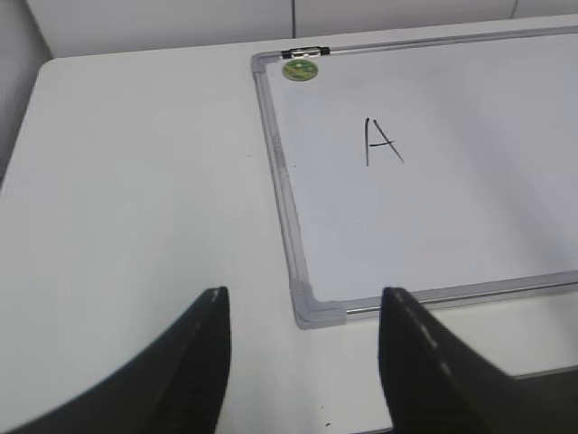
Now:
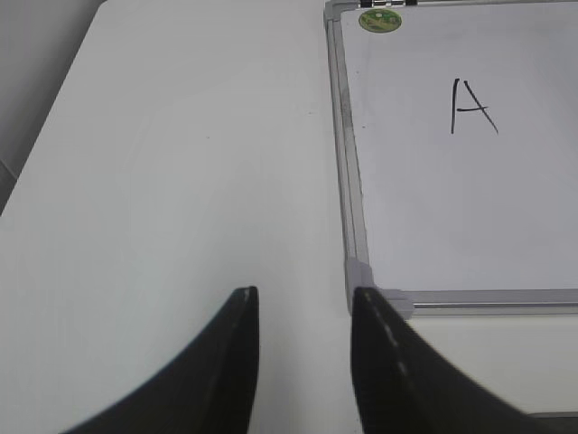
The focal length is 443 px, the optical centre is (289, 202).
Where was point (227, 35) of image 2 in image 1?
[166, 91]
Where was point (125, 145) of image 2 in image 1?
[83, 201]
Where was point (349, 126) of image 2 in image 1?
[283, 166]
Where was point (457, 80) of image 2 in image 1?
[367, 119]
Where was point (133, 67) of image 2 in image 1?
[82, 127]
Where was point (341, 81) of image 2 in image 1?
[272, 127]
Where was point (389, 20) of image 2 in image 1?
[308, 69]
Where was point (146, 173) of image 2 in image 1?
[107, 225]
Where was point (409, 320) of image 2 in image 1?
[345, 325]
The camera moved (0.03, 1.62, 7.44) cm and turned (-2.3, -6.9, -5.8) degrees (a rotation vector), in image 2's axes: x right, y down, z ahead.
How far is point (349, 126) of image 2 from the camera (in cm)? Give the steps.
Same point in image 1: (283, 166)
Lens distortion: small
Corrected for the turn = (283, 166) rotated by (2.3, 6.9, 5.8) degrees = (341, 150)
Parallax in y = 150 - 126 = 24 px
Pixels from centre = 150 - 202 = -52 px
Depth = (focal length * move down - pixels from centre * move ahead) / parallax = (443 * 1.62 - (-52) * 7.44) / 24 = (717.66 - (-386.88)) / 24 = 1104.54 / 24 = 46.0 cm
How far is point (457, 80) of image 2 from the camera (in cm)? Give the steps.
Same point in image 1: (367, 119)
Lens distortion: small
Corrected for the turn = (367, 119) rotated by (2.3, 6.9, 5.8) degrees = (434, 109)
Parallax in y = 109 - 80 = 29 px
Pixels from centre = 109 - 202 = -93 px
Depth = (focal length * move down - pixels from centre * move ahead) / parallax = (443 * 1.62 - (-93) * 7.44) / 29 = (717.66 - (-691.92)) / 29 = 1409.58 / 29 = 48.6 cm
